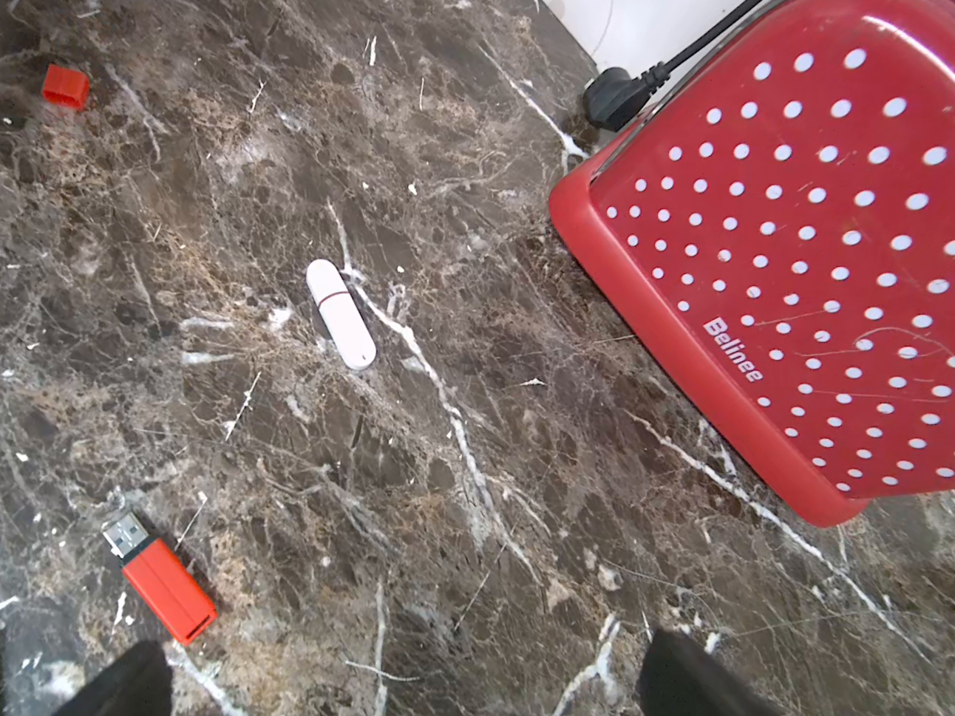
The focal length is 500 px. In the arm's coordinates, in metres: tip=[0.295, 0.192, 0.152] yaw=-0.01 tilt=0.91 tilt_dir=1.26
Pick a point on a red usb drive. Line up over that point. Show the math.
Red usb drive: pixel (154, 570)
Going straight down, the gripper lands at: (296, 626)
Offset right in the image ≈ -0.059 m
Offset up in the image ≈ 0.019 m
Image right, in the arm's axes = (cos(yaw), sin(yaw)) = (cos(-0.01), sin(-0.01)) = (1.000, -0.010)
Image up, in the arm's axes = (-sin(yaw), cos(yaw)) = (0.010, 1.000)
Move = offset right · image right + offset up · image up = -0.059 · (1.000, -0.010) + 0.019 · (0.010, 1.000) = (-0.059, 0.020) m
Target = tip + move = (0.295, 0.192) + (-0.059, 0.020) = (0.236, 0.212) m
Length of the move = √((-0.059)² + 0.020²) = 0.062 m
Lined up before moving (within 0.02 m)? 0.062 ≥ 0.02, so no
